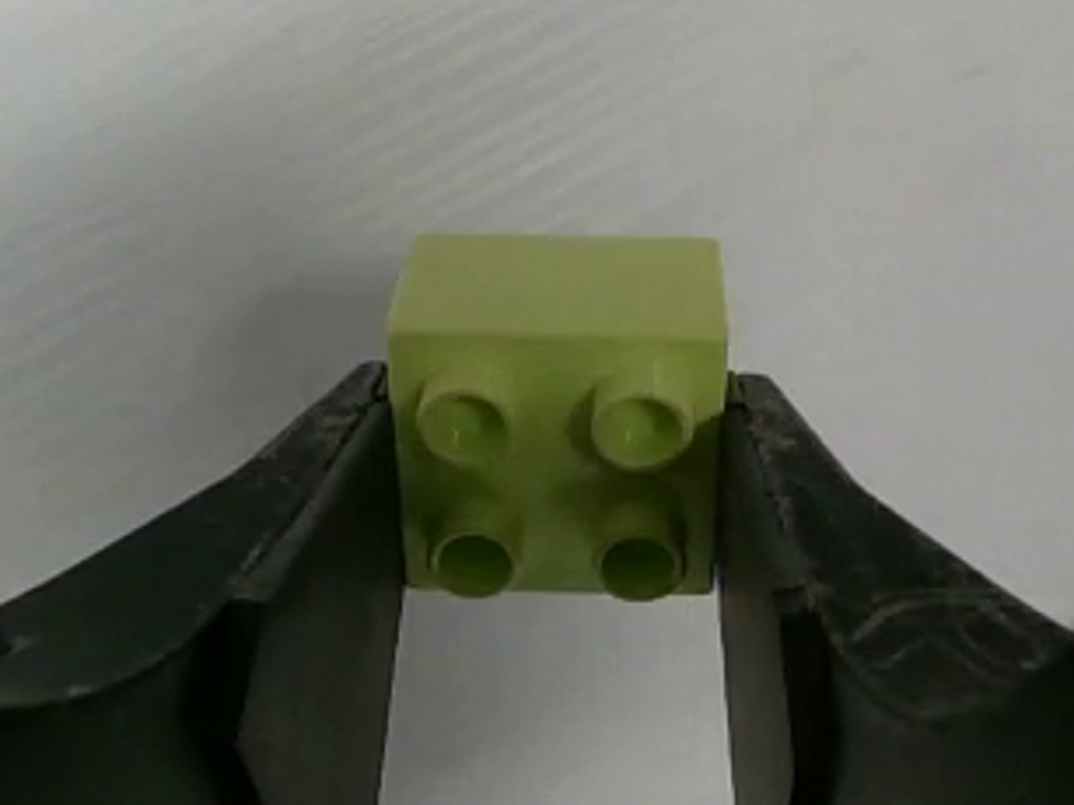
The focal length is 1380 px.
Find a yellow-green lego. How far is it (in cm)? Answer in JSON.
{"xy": [557, 358], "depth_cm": 13.0}
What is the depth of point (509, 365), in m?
0.13
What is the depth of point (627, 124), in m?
0.23
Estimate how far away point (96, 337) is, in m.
0.20
